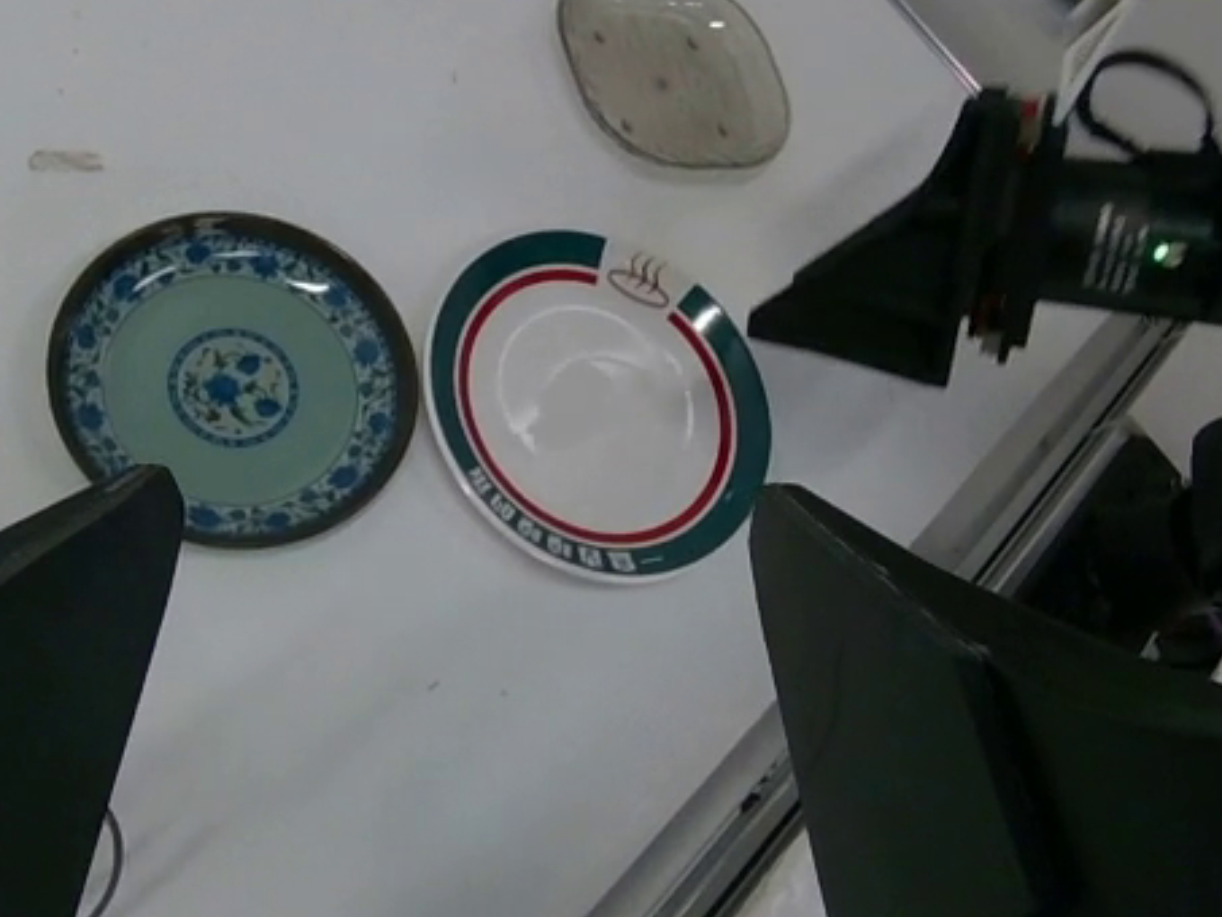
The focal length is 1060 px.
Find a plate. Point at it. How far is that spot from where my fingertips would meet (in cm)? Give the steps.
Where the fingertips would meet: pixel (458, 497), depth ≈ 14.9 cm
Plate: pixel (600, 422), depth ≈ 50.6 cm
Ahead = object depth - fingertip depth = 50.6 - 14.9 = 35.7 cm
Right of the fingertips ≈ 5.3 cm
Down from the fingertips ≈ 0.4 cm
Distance = √(ahead² + right² + down²) = √(35.7² + 5.3² + 0.4²) = 36.1 cm
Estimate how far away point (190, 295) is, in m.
0.454
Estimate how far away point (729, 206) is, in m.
0.599
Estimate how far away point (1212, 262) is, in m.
0.361
